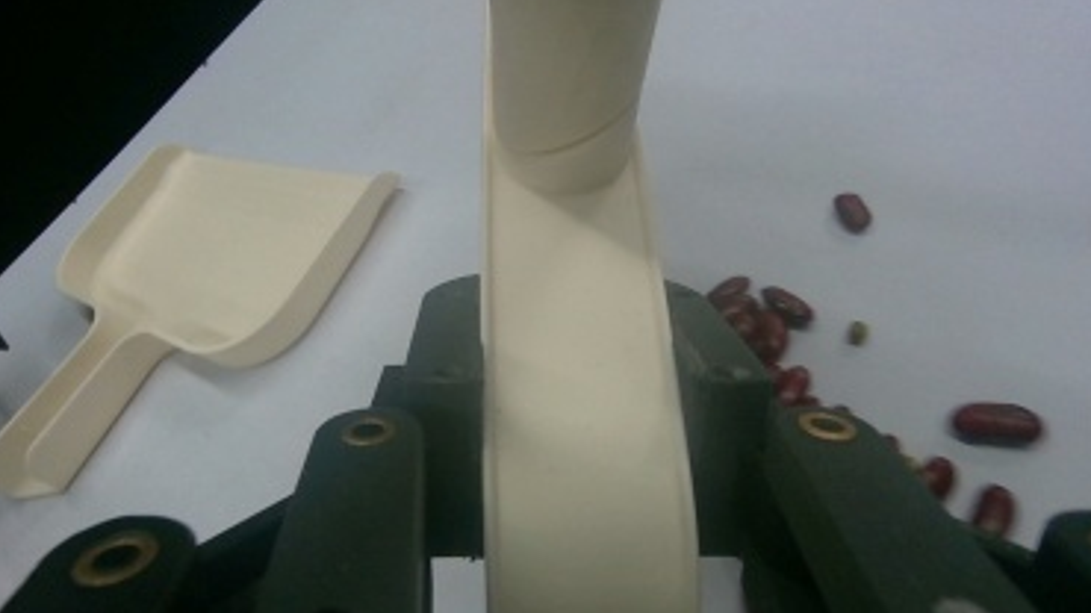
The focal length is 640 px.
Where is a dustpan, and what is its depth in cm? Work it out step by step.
Position in the image: (207, 260)
Endpoints: (5, 490), (294, 167)
Apparent size = sqrt((294 - 5)^2 + (490 - 167)^2) = 433 px
Real size: about 18.4 cm
Distance from the camera = focal length * real size / apparent size = 640 * 18.4 / 433 = 27.2 cm
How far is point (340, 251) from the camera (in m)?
0.253
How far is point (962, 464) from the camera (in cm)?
14.4
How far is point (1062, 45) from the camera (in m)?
0.190
